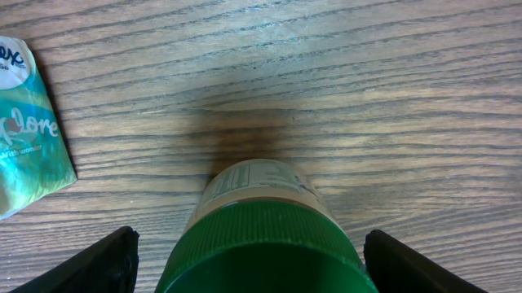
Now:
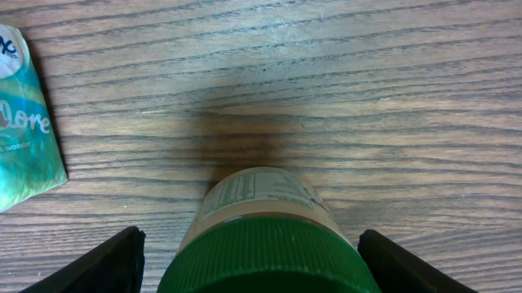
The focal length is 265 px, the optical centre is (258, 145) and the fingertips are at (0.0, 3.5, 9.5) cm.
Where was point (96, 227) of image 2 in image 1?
[105, 222]
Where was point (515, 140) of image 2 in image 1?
[495, 123]
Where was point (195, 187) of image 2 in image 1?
[195, 181]
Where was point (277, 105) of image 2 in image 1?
[269, 100]
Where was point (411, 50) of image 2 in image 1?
[392, 43]
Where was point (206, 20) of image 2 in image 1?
[198, 24]
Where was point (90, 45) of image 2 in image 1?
[91, 53]
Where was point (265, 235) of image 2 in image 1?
[256, 215]
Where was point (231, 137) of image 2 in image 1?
[227, 133]
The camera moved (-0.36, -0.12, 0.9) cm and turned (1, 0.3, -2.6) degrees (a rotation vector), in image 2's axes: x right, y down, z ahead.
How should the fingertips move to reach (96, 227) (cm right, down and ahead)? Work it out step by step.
In image 1: (105, 222)
Lens distortion: small
With the camera's turn undone = (105, 222) rotated by (-1, -0.3, 2.6) degrees = (99, 220)
Shift in y = 220 - 227 = -7 px, too small to triangulate
Estimated depth ≈ 13.9 cm
Right of the camera = (x - centre x) * depth / focal length = (96 - 258) * 13.9 / 265 = -8.5 cm
Down from the camera = (y - centre y) * depth / focal length = (227 - 145) * 13.9 / 265 = 4.3 cm
Offset = (right, down, depth) - fingertips = (-8.5, 4.3, 13.9) - (0.0, 3.5, 9.5) = (-8.5, 0.8, 4.4) cm
Would closing now pinch that exact spot? no
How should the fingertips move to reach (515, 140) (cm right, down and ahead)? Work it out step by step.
In image 1: (495, 123)
Lens distortion: small
With the camera's turn undone = (495, 123) rotated by (-1, -0.3, 2.6) degrees = (493, 138)
Shift in x = 493 - 515 = -22 px
Pixels from centre = 493 - 258 = 235 px
Depth = (focal length * move right - pixels from centre * move ahead) / shift = (265 * (-0.36) - 235 * 0.9) / (-22) = (-95.4 - 211.5) / (-22) = -306.9 / (-22) = 13.9 cm
Right of the camera = (x - centre x) * depth / focal length = (515 - 258) * 13.9 / 265 = 13.5 cm
Down from the camera = (y - centre y) * depth / focal length = (140 - 145) * 13.9 / 265 = -0.3 cm
Offset = (right, down, depth) - fingertips = (13.5, -0.3, 13.9) - (0.0, 3.5, 9.5) = (13.5, -3.8, 4.4) cm
Would closing now pinch that exact spot? no
